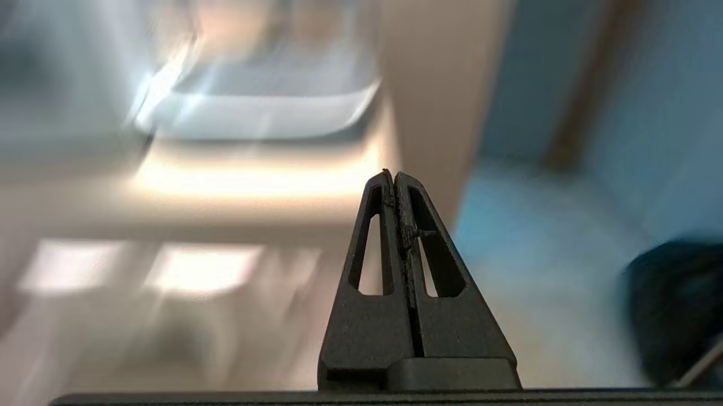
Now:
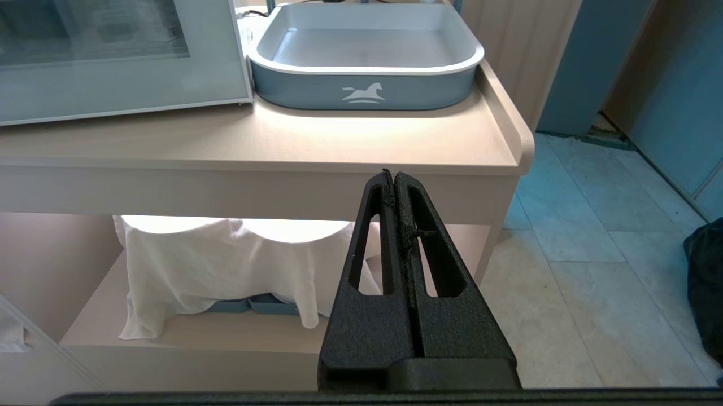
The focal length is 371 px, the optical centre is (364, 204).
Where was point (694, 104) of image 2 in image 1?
[632, 135]
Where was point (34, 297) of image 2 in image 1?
out of view
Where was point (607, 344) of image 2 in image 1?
[549, 369]
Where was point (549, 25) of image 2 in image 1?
[474, 61]
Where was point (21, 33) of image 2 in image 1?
out of view
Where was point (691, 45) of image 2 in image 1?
[626, 81]
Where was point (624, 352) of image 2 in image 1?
[565, 378]
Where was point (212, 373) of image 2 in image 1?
out of view
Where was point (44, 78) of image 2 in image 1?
out of view
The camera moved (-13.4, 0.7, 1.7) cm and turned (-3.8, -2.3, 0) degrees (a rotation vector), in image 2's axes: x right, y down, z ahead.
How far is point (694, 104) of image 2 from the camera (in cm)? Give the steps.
Same point in image 1: (632, 135)
Lens distortion: small
Without the rotation = (632, 135) rotated by (3.8, 2.3, 0) degrees = (660, 107)
Disparity in x = 660 - 694 = -34 px
Pixels from centre = 660 - 364 = 296 px
Depth = (focal length * move right - pixels from centre * move ahead) / disparity = (371 * (-13.4) - 296 * 1.7) / (-34) = (-4971.4 - 503.2) / (-34) = -5474.6 / (-34) = 161.0 cm
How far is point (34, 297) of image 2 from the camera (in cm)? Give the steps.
Same point in image 1: out of view, so can't triangulate
Estimated depth ~ 70.8 cm
